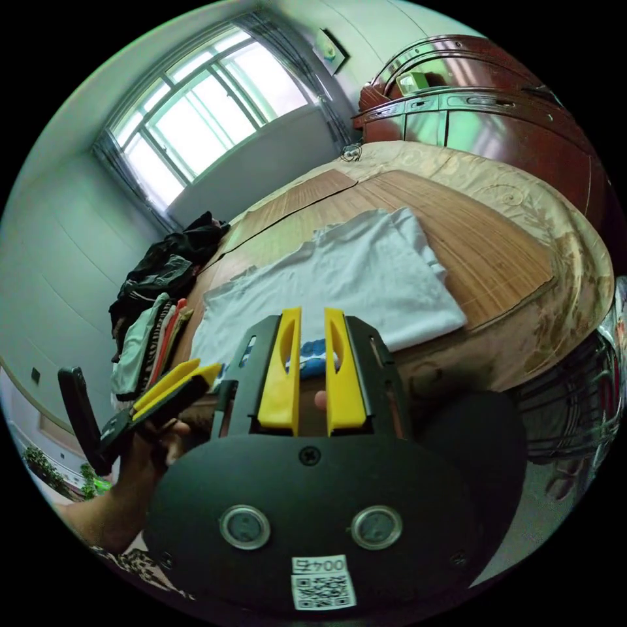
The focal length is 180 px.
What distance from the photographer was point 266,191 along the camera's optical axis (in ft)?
5.89

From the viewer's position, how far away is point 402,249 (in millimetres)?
286

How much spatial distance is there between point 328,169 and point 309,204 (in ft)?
2.21

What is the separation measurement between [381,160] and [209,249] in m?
1.12

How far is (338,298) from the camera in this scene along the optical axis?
0.32 metres

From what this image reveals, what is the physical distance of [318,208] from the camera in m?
0.65

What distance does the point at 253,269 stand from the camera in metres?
0.56

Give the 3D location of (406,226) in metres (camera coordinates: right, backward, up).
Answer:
(0.187, -0.322, 0.189)

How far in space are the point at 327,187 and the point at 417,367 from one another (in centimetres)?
92.1

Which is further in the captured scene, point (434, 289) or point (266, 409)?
point (434, 289)

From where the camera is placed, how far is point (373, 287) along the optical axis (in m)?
0.29

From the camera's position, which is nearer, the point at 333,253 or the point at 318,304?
the point at 318,304

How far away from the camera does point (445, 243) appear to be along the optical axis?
0.900ft

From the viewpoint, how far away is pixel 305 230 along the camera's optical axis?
0.56m

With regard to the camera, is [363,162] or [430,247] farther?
[363,162]

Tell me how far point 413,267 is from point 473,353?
15.3 centimetres

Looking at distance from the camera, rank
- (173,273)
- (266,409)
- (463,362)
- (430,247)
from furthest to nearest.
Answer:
(173,273) > (430,247) > (463,362) > (266,409)

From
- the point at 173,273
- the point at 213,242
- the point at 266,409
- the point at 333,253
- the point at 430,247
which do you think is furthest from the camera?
the point at 213,242

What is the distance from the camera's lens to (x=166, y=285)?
0.74 m

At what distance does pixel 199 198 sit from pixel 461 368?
2776 millimetres

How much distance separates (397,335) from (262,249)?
1.945 ft

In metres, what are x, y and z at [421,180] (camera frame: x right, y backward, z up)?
(0.358, -0.451, 0.465)

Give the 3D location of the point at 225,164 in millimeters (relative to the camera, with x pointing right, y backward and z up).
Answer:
(-1045, -1507, 1767)
